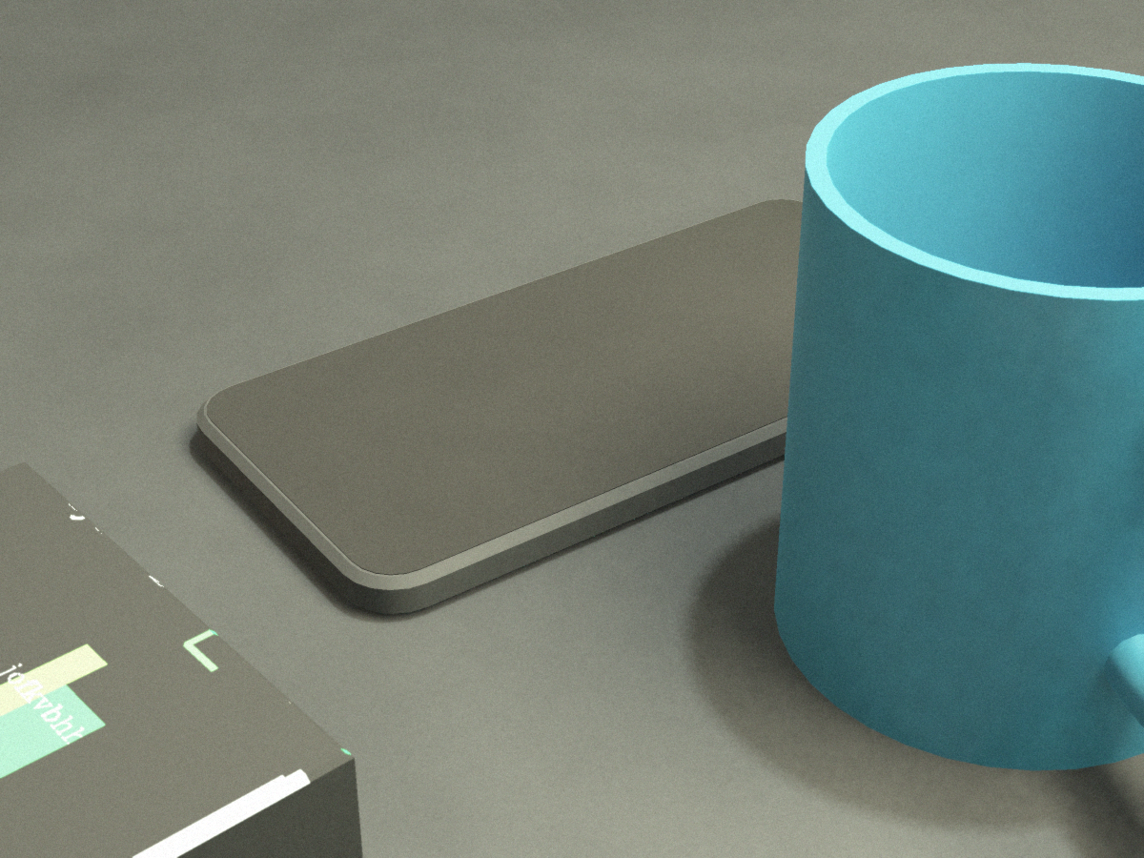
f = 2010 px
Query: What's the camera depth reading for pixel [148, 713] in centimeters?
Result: 25.7
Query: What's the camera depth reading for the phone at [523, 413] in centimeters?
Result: 37.0
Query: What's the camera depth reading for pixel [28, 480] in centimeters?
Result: 30.0
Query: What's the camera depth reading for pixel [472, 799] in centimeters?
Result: 29.9
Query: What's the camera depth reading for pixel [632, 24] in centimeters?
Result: 54.3
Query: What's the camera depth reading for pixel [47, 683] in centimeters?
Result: 26.2
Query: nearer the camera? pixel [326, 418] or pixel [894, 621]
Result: pixel [894, 621]
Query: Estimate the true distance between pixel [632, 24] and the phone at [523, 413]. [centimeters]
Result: 20.5
